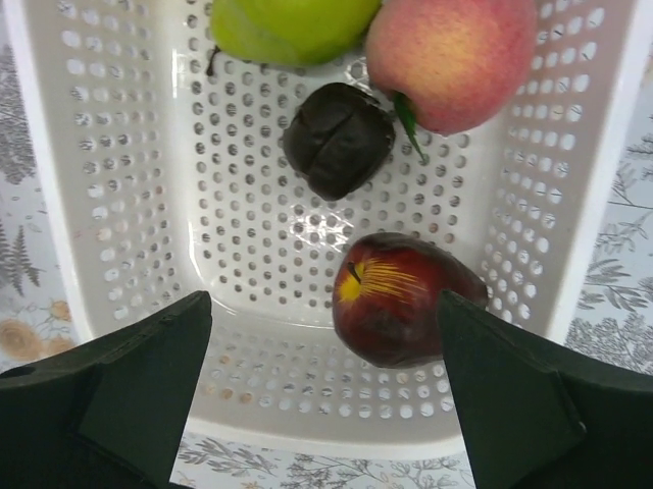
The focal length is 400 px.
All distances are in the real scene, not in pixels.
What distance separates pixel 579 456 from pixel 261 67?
0.23 meters

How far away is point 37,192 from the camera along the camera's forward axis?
0.28 meters

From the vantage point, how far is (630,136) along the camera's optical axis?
0.733ft

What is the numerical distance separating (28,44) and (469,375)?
207 mm

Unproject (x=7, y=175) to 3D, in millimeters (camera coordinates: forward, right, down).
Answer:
(279, -225, -52)

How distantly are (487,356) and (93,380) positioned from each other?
3.51 inches

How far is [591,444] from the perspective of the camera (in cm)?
6.2

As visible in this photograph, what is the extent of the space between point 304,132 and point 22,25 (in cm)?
12.0

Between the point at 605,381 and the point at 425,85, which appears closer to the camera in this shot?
the point at 605,381

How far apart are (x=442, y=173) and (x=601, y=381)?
188 mm

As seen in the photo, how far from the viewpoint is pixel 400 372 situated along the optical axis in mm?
249

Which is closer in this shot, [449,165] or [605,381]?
[605,381]

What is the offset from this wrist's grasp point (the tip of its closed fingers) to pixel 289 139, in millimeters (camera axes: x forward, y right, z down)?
(50, -17, -74)

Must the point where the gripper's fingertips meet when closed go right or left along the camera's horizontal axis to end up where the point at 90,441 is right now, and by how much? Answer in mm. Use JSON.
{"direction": "left", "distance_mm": 43}

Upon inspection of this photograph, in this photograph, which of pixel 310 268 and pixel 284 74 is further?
pixel 310 268

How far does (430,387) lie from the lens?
0.762 feet

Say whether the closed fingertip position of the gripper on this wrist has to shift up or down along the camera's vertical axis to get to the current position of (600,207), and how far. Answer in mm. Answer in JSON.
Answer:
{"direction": "up", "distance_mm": 35}

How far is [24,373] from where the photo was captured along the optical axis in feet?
0.24

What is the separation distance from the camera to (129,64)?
21.0cm

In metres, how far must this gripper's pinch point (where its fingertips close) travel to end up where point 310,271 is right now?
0.12

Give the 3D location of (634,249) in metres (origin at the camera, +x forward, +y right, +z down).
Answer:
(0.244, 0.190, 0.000)

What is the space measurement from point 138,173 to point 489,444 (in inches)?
8.52

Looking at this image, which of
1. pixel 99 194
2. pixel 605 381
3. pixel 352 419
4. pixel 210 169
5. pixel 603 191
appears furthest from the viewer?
pixel 210 169

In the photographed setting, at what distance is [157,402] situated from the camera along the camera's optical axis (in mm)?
102

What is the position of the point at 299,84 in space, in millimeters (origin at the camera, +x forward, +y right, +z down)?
(232, -16, -96)

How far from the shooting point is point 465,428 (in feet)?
0.39

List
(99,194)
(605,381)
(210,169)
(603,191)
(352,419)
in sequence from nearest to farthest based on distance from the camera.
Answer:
(605,381) → (603,191) → (99,194) → (352,419) → (210,169)
